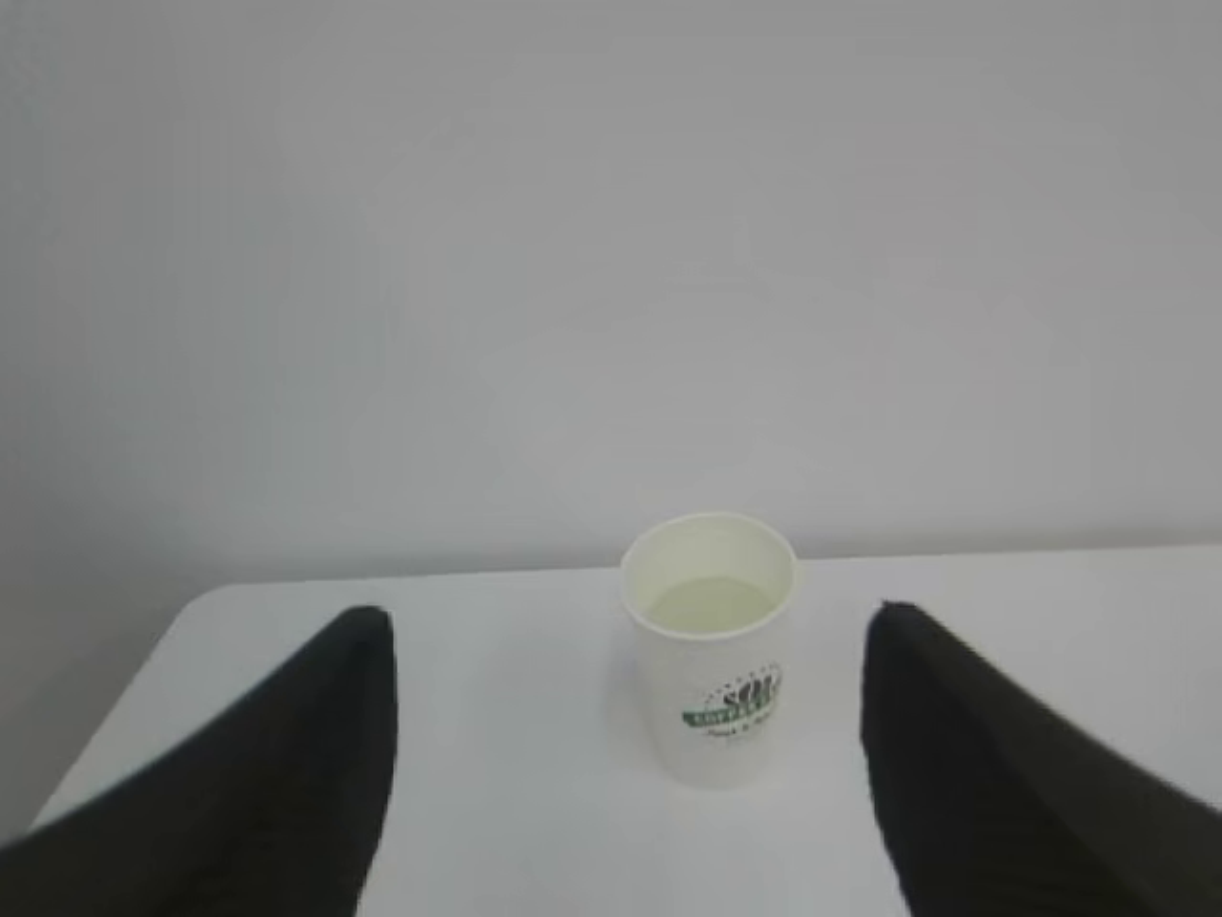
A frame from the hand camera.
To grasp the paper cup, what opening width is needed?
6.2 cm.
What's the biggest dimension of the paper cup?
12.8 cm.
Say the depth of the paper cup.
37.4 cm.
